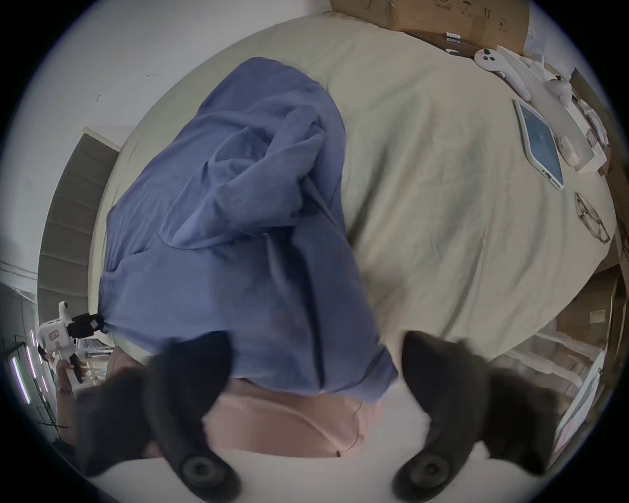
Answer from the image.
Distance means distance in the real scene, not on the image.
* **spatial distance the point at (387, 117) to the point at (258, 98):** 166 millimeters.
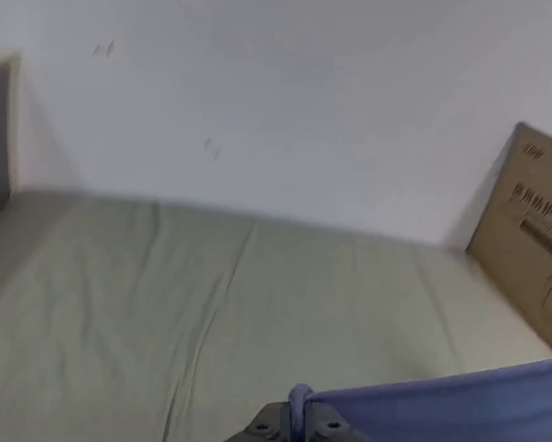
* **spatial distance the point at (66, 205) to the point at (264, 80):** 615 millimeters.
